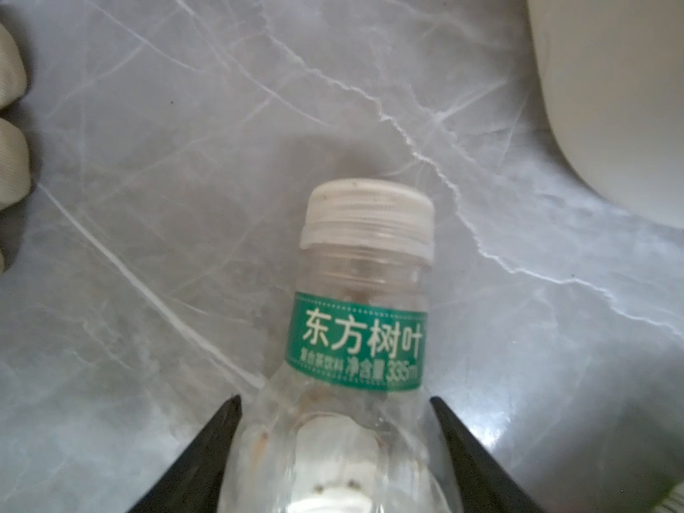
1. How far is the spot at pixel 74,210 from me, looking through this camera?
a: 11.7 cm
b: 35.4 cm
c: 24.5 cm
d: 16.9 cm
a
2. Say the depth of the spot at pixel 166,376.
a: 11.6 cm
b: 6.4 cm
a
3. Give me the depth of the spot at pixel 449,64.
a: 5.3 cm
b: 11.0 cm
b
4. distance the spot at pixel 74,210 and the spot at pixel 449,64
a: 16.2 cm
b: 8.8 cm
a
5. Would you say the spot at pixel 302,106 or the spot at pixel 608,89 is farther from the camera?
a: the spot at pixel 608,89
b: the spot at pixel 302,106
b
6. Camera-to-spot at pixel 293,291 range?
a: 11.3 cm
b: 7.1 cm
a
